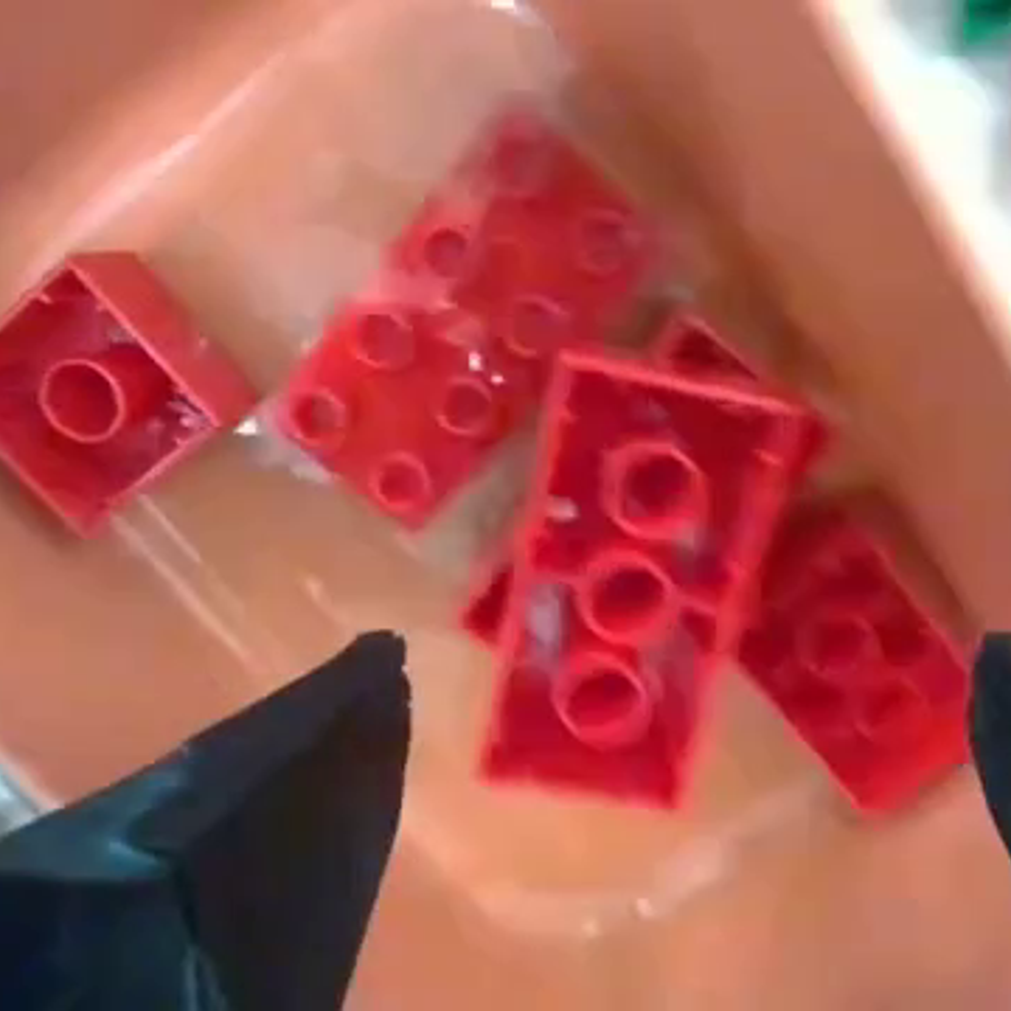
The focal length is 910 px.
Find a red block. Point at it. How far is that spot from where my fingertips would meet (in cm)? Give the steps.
Where the fingertips would meet: at (696, 673), depth ≈ 11.0 cm
Red block: at (94, 391), depth ≈ 14.1 cm
Forward = object depth - fingertip depth = 14.1 - 11.0 = 3.1 cm
Right of the fingertips ≈ -9.1 cm
Down from the fingertips ≈ -3.8 cm
Distance = sqrt(forward^2 + right^2 + down^2) = sqrt(3.1^2 + (-9.1)^2 + (-3.8)^2) = 10.3 cm
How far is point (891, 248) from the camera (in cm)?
9.3
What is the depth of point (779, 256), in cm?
13.8
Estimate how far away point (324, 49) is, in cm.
14.3
